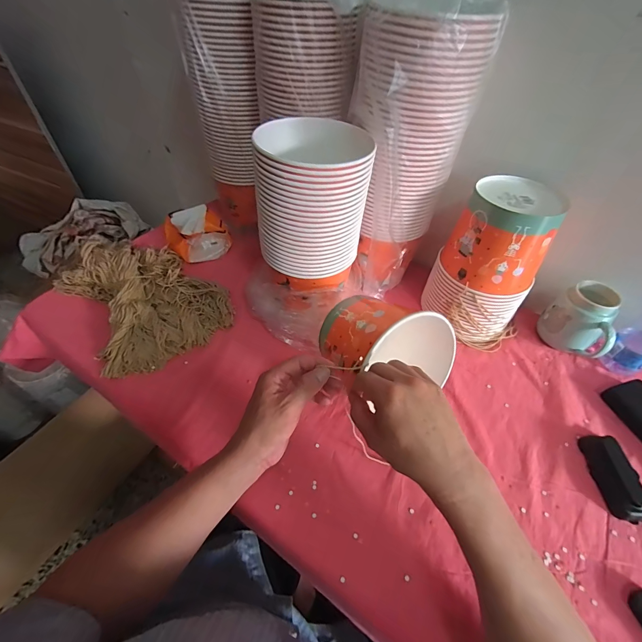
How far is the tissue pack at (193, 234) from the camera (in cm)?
72.3
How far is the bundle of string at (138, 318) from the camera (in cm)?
61.3
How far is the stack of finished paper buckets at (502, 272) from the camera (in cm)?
54.6
